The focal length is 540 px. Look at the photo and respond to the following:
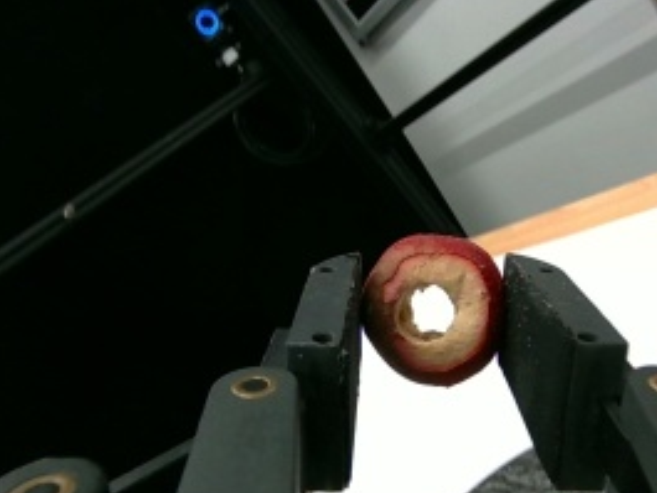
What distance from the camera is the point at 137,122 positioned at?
4.286 feet

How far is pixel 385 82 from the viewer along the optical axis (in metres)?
1.67

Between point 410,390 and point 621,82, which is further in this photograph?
point 621,82

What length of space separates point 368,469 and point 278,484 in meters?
0.33

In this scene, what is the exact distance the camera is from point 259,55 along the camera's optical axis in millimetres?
1455

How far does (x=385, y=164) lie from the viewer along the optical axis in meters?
1.46

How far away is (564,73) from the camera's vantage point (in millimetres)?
1350

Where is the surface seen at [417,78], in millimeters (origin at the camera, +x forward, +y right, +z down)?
(1598, 269, -500)

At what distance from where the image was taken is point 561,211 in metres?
0.50

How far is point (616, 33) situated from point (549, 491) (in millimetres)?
1335

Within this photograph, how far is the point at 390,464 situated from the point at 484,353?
271 millimetres

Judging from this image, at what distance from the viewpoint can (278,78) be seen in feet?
4.79

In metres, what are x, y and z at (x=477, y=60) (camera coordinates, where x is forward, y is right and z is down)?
(1.167, 0.328, -0.408)

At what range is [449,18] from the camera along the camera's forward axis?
1449mm

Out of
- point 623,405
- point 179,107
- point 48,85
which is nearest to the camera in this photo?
point 623,405

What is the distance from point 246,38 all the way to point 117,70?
33.5 cm

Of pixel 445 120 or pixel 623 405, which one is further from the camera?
pixel 445 120

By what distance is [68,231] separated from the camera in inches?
46.12

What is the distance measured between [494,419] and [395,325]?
228 millimetres

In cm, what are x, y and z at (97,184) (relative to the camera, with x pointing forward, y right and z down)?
(120.6, -48.2, -13.0)

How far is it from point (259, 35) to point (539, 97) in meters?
0.75

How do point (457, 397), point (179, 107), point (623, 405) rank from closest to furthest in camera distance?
point (623, 405) → point (457, 397) → point (179, 107)

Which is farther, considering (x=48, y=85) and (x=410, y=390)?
(x=48, y=85)
